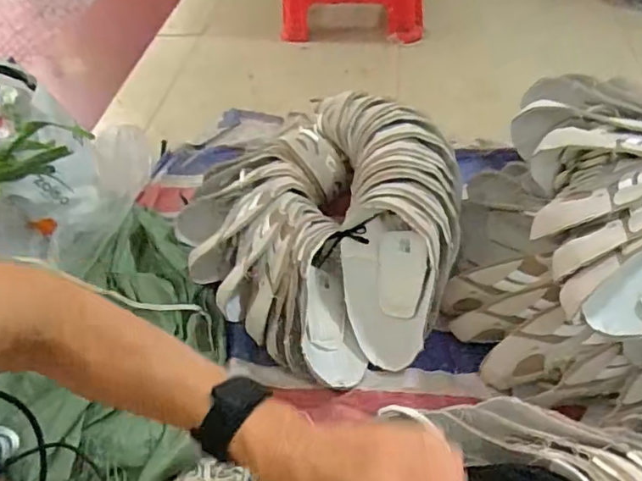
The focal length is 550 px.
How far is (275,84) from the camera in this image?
1352 millimetres

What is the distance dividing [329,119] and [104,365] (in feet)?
2.452

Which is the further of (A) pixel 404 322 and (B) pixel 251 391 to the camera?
(A) pixel 404 322

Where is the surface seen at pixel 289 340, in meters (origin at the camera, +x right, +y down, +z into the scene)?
(-0.045, 0.144, 0.797)

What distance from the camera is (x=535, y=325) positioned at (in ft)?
2.428

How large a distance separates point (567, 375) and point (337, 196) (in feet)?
1.572

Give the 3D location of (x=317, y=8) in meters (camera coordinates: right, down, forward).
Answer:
(-0.009, -0.638, 1.513)

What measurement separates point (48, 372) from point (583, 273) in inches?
21.31

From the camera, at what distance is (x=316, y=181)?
38.82 inches

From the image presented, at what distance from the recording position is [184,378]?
347mm

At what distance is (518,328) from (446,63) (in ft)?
2.820

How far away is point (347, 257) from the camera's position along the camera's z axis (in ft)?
2.780

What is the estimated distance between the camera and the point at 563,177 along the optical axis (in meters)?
0.748

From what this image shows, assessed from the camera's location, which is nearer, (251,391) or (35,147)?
(251,391)

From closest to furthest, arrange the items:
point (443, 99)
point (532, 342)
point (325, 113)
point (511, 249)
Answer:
point (532, 342) < point (511, 249) < point (325, 113) < point (443, 99)

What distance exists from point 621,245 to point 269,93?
964 mm

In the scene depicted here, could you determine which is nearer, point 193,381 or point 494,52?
point 193,381

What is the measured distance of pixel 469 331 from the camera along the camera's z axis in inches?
31.43

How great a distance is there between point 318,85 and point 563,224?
2.652 ft

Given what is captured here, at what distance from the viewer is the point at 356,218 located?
2.765 feet

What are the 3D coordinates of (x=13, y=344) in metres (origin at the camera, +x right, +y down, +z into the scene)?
(-0.189, 0.064, 0.341)

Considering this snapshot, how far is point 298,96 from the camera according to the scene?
134.9 cm

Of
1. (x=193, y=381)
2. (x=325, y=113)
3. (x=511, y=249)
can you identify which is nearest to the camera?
(x=193, y=381)
